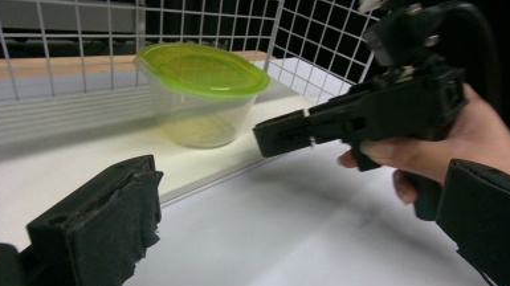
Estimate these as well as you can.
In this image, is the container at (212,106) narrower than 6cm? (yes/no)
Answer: No
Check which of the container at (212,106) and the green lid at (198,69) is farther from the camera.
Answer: The green lid
